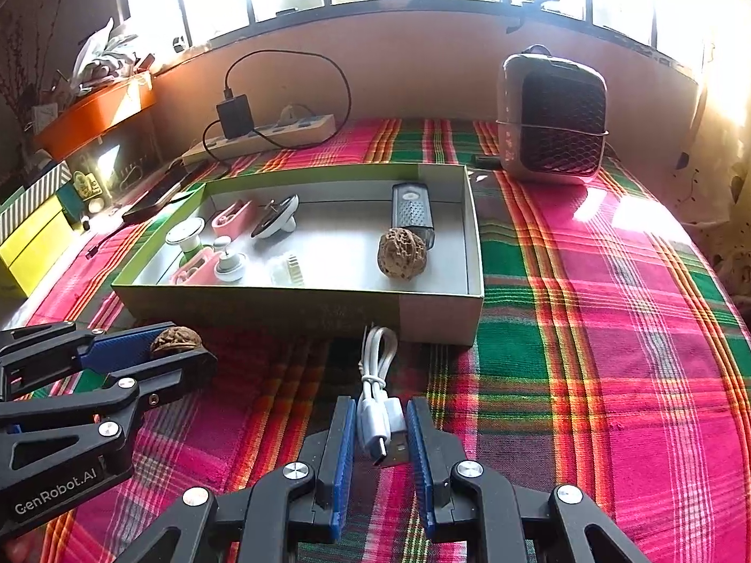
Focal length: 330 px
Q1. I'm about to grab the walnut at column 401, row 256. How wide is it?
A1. Approx. 1.1 inches.

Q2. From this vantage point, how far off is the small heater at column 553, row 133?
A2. Approx. 9.2 inches.

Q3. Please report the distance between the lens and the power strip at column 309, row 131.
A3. Approx. 15.5 inches.

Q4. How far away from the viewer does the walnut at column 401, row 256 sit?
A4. Approx. 7.0 inches.

